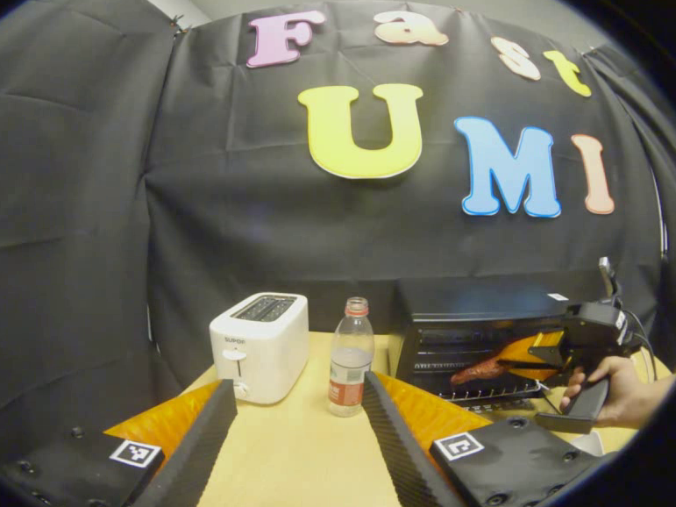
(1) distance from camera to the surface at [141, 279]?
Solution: About 66.7 centimetres from the camera.
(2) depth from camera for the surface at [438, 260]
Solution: The surface at [438, 260] sits about 73.6 centimetres away.
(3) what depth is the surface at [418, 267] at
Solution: Its depth is about 74.3 centimetres.
